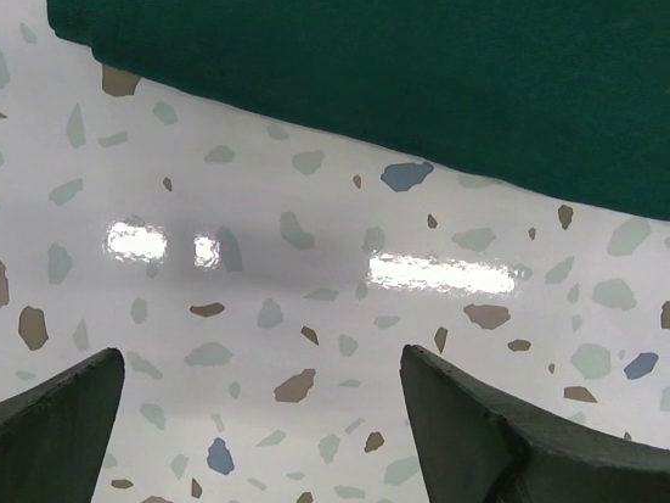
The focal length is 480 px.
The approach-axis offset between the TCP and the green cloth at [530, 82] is 83 mm.
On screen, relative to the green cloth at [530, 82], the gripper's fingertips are lower.
